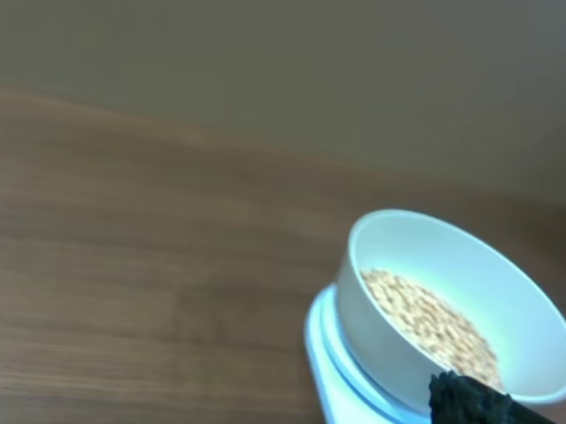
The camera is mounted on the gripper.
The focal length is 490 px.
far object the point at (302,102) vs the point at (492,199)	the point at (492,199)
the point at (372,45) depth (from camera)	59.1 cm
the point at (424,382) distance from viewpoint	29.7 cm
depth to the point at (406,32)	58.9 cm
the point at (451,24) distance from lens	59.6 cm
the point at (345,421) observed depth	32.6 cm
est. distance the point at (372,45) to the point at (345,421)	43.1 cm
